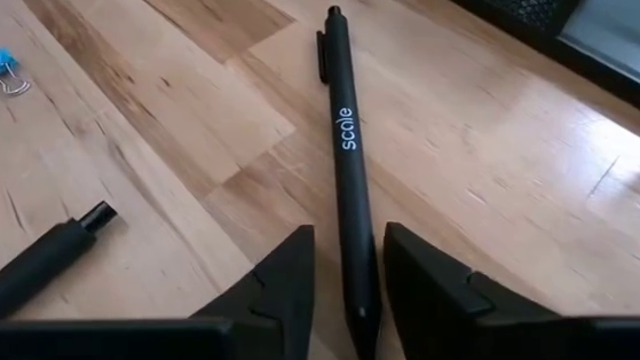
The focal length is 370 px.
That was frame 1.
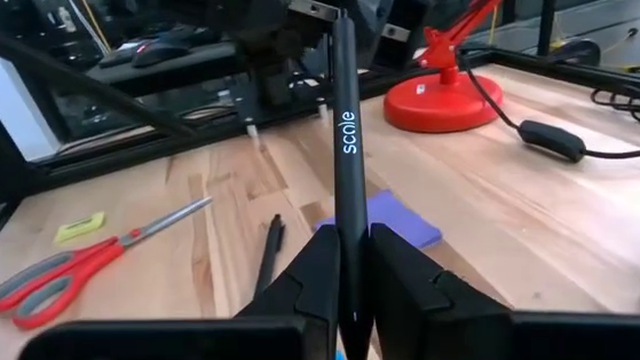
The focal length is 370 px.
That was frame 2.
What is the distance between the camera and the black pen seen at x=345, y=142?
11.9 centimeters from the camera.
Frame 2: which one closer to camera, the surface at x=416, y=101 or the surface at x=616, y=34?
Looks like the surface at x=416, y=101.
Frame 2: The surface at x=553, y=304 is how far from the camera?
Approximately 22.1 centimeters.
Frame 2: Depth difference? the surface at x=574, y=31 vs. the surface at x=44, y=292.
Something like 323.2 centimeters.
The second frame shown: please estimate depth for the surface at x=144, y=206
That's 40.4 centimeters.
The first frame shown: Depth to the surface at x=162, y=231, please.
Maybe 11.5 centimeters.
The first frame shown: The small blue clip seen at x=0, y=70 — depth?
About 15.3 centimeters from the camera.
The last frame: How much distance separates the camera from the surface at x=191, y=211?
That's 37.8 centimeters.
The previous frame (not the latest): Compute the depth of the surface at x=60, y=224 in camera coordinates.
The camera is 11.0 centimeters from the surface at x=60, y=224.
